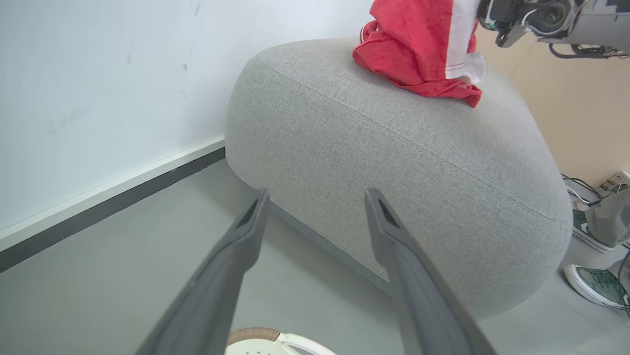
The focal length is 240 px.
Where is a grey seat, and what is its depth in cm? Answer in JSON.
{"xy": [394, 147], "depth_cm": 30.2}
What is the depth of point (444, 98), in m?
0.353
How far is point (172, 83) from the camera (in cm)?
40.5
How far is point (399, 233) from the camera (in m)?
0.092
